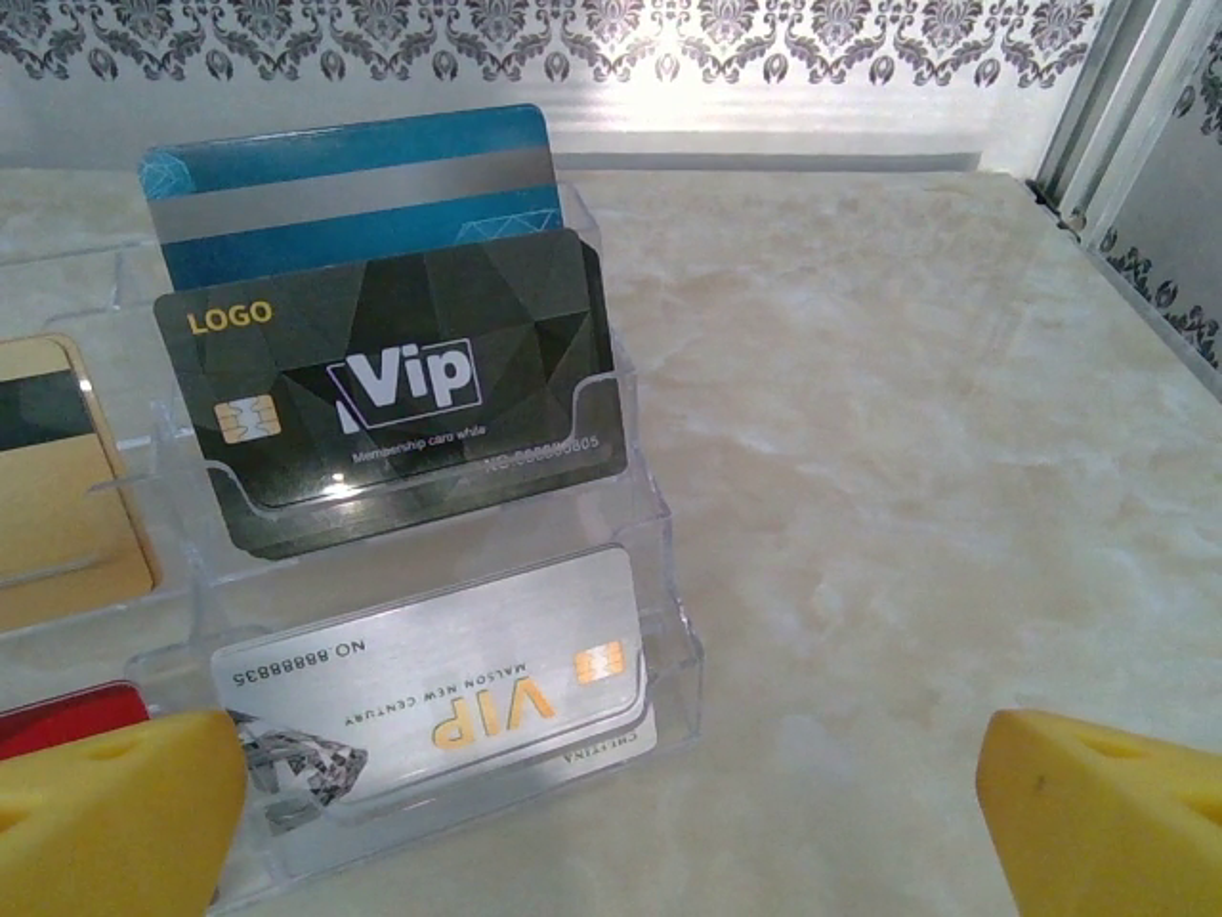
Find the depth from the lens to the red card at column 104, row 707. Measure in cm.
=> ~13.9 cm
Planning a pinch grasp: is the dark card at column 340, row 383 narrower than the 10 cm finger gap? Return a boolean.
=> true
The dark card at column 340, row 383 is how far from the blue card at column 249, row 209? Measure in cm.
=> ~4.1 cm
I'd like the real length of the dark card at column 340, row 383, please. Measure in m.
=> ~0.088 m
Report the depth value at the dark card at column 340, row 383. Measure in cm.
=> ~15.5 cm
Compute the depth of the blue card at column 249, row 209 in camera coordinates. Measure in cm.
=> ~15.4 cm
